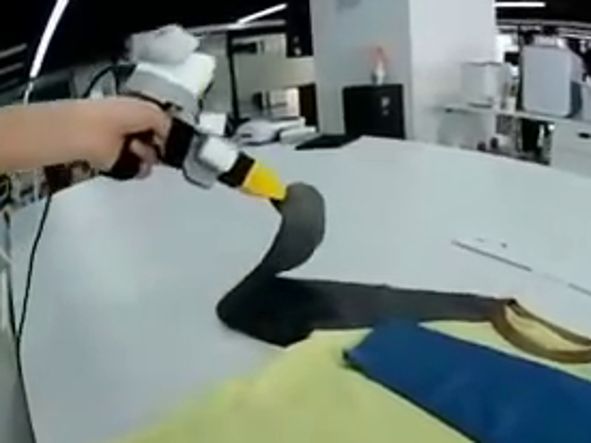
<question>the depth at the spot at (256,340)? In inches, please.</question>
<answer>17.6 inches</answer>
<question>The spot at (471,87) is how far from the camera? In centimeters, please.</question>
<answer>261.8 centimeters</answer>
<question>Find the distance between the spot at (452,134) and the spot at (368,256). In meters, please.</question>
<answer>2.646 meters</answer>
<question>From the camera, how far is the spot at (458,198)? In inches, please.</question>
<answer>32.2 inches</answer>
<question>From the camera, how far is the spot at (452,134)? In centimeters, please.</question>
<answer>298.2 centimeters</answer>
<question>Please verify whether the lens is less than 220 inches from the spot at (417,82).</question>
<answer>yes</answer>
